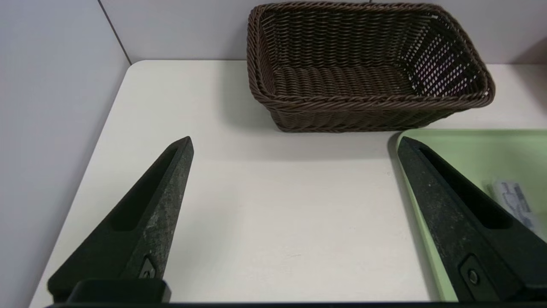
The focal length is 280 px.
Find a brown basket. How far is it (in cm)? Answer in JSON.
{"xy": [369, 66], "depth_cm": 47.6}
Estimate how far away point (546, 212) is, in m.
0.34
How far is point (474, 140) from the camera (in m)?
0.40
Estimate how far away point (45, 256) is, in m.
0.32
